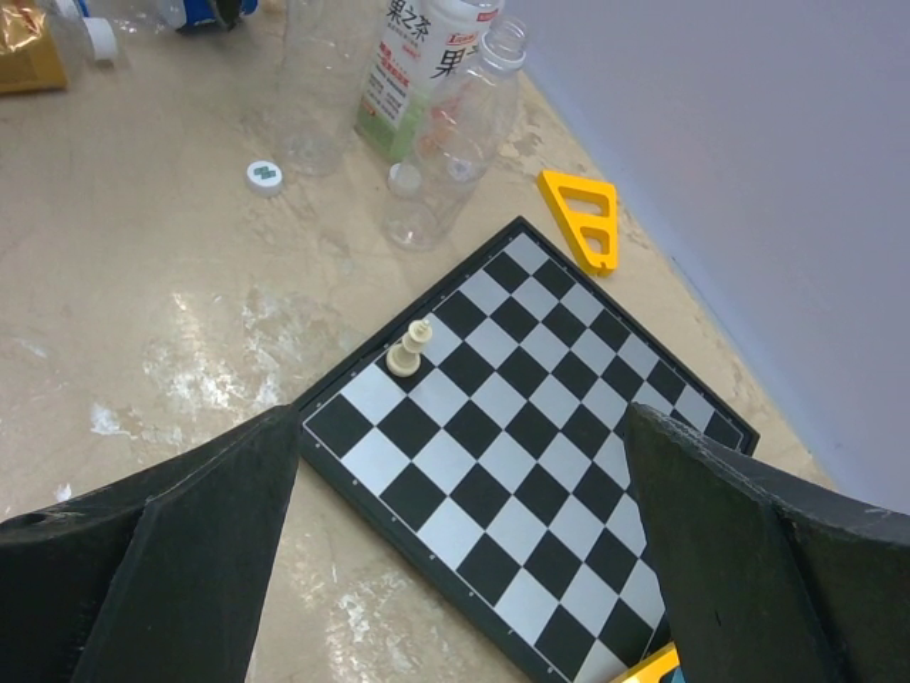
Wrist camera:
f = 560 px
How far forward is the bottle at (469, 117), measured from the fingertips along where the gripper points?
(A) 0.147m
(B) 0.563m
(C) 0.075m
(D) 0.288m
D
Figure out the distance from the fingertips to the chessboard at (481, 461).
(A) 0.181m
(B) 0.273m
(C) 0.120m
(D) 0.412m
B
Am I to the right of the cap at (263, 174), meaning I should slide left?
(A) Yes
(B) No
A
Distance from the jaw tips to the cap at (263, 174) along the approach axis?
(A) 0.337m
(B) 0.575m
A
